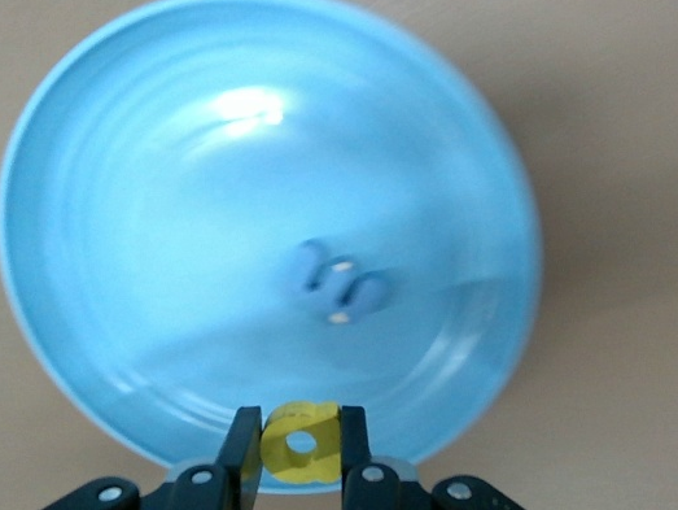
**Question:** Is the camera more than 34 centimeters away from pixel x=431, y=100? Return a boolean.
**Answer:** False

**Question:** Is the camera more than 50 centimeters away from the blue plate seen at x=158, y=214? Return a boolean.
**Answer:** False

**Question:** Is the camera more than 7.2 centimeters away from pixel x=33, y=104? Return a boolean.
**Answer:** True

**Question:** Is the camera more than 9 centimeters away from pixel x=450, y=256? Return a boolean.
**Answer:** True

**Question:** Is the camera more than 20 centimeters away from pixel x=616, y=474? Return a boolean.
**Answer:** True

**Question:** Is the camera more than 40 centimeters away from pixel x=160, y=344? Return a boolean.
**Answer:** False

